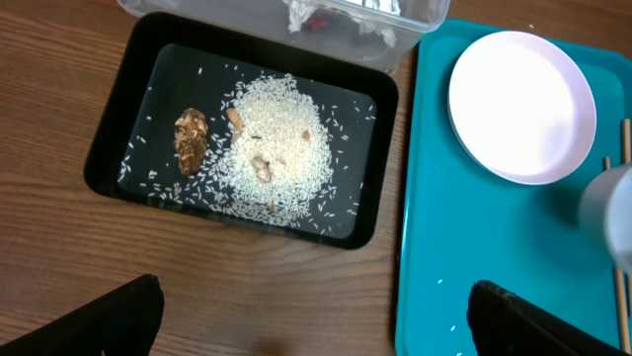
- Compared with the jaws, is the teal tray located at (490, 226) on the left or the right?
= right
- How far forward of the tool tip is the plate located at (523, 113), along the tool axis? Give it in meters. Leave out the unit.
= 0.313
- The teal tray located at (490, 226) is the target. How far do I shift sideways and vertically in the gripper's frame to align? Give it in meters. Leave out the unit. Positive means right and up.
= [0.197, -0.136]
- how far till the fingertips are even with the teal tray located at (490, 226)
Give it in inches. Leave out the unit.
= 9.1
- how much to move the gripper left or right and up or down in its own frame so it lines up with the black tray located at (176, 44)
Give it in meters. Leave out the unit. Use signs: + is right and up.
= [-0.153, 0.051]
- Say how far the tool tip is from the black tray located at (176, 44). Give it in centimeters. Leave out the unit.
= 34.2
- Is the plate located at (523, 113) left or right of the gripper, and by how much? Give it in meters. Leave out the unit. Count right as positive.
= 0.251
